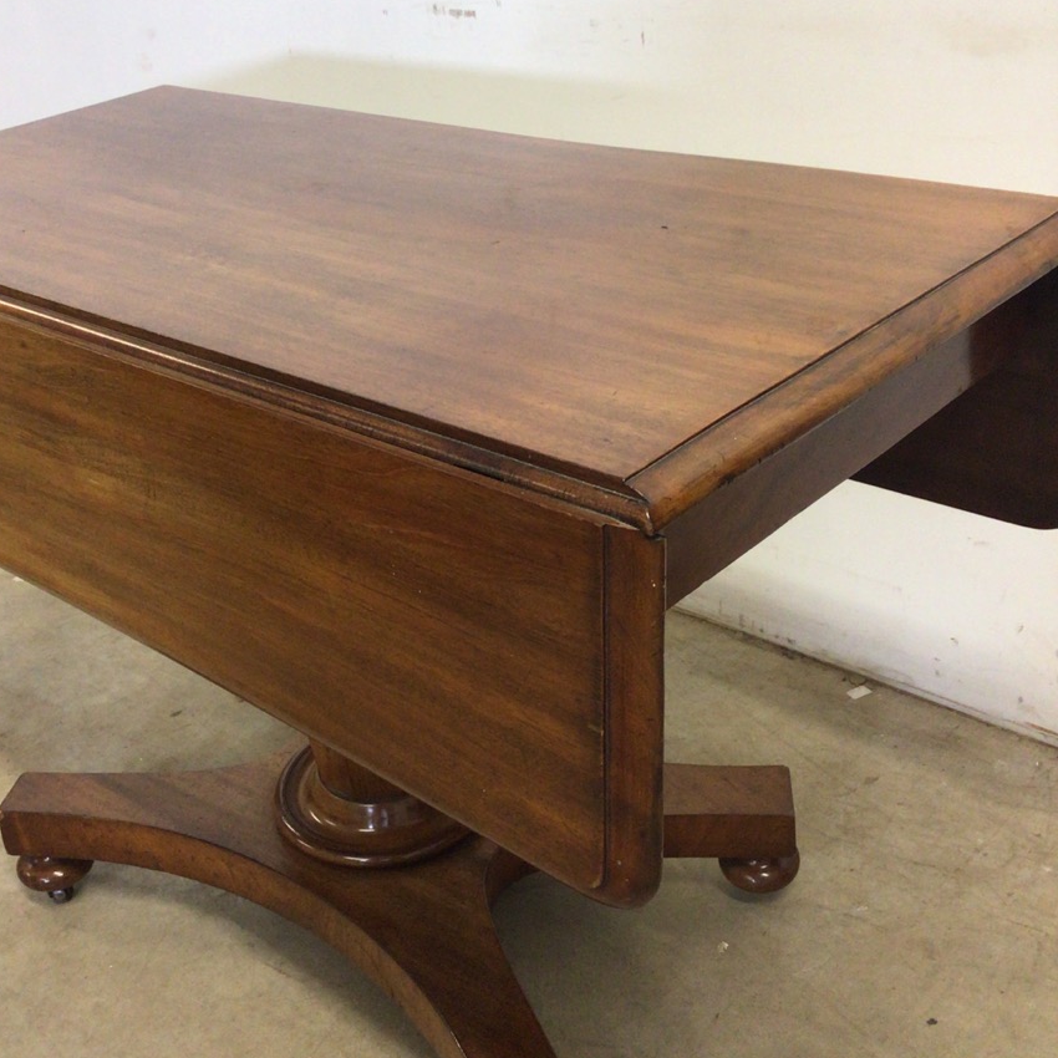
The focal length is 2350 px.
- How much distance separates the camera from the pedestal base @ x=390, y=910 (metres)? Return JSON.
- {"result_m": 2.31}
